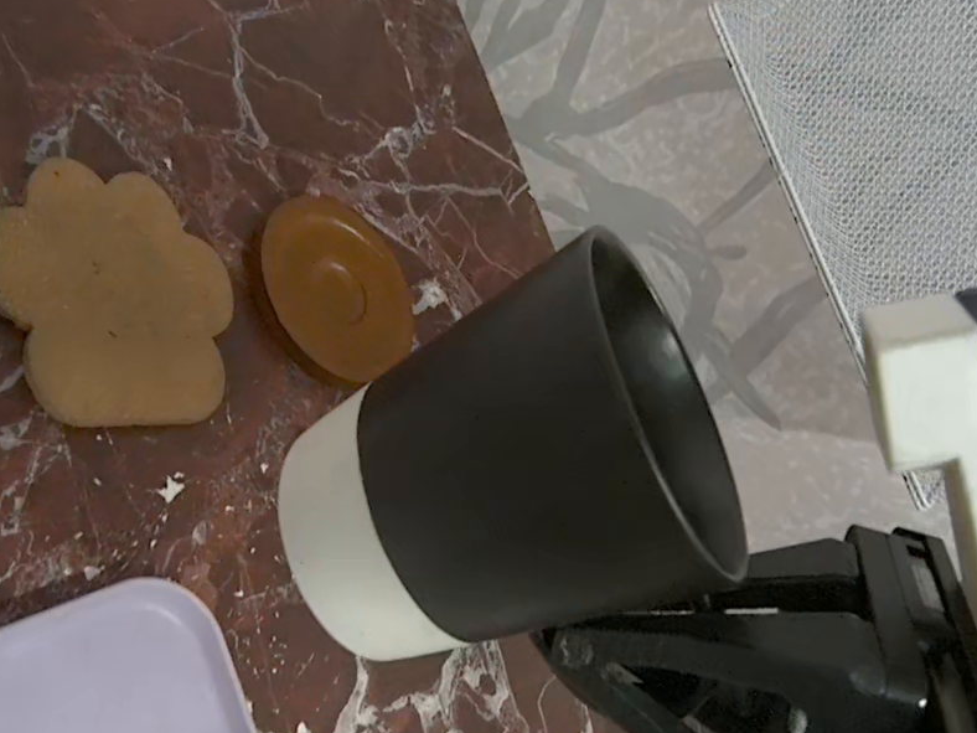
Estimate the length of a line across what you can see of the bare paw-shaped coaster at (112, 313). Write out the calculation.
True size ≈ 12.0 cm
Opposite edges: (90, 428), (116, 176)
Size in the image = √((116 - 90)² + (428 - 176)²) = 253 px
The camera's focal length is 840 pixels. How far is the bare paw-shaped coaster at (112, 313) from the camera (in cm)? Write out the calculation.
Depth = focal length · true size / size in the image = 840 · 12.0 / 253 = 39.8 cm
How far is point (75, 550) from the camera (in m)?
0.34
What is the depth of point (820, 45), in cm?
59.7
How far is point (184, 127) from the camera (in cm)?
45.4
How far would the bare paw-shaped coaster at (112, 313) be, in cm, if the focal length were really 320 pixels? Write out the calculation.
Depth = focal length · true size / size in the image = 320 · 12.0 / 253 = 15.2 cm
